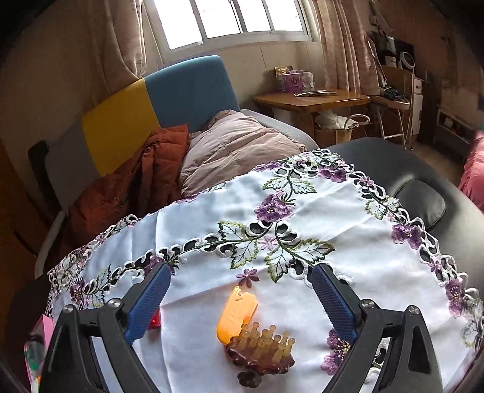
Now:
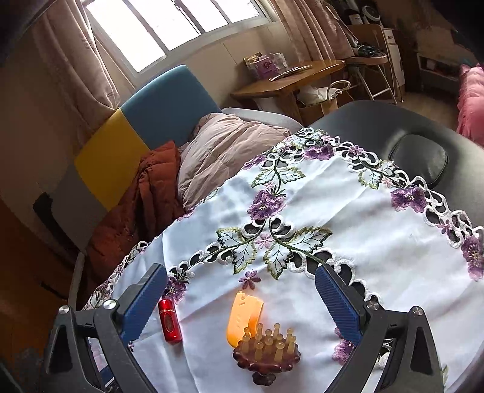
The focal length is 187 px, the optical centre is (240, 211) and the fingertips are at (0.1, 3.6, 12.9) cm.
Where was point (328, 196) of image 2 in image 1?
[335, 215]
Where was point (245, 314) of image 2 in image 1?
[241, 311]
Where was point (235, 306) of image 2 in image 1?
[231, 301]
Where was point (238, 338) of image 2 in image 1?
[230, 334]
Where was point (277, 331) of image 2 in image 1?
[272, 332]
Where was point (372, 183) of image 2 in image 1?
[377, 214]
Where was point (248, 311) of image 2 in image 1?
[244, 308]
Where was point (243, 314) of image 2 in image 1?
[238, 310]
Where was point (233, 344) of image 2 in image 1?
[223, 339]
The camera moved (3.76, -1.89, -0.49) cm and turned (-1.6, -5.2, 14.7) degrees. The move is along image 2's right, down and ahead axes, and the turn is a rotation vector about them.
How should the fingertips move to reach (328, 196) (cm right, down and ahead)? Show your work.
Match in image 1: (335, 215)
Lens distortion: too large to triangulate
Depth ≈ 25.3 cm
Right of the camera ≈ 12.9 cm
Down from the camera ≈ -2.3 cm
From the fingertips = (right, down, depth) - fingertips = (12.9, -2.3, 25.3) - (0.1, 3.6, 12.9) = (12.8, -5.9, 12.4) cm
If I closed now, would that point be between the fingertips? no
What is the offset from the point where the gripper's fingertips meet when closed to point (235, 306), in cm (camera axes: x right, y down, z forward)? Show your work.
Match in image 1: (231, 301)
Lens distortion: small
Without the rotation = (231, 301) rotated by (1.6, 5.2, -14.7) degrees = (270, 292)
Disparity in x = 270 - 235 = 35 px
Pixels from centre = 270 - 240 = 30 px
Depth = (focal length · move right - pixels from centre · move ahead) / disparity = (187 · 3.76 - 30 · (-0.49)) / 35 = (703.12 - (-14.7)) / 35 = 717.82 / 35 = 20.5 cm
Right of the camera ≈ -0.6 cm
Down from the camera ≈ 11.6 cm
From the fingertips = (right, down, depth) - fingertips = (-0.6, 11.6, 20.5) - (0.1, 3.6, 12.9) = (-0.7, 8.0, 7.6) cm
If I closed now, would that point be between the fingertips? no
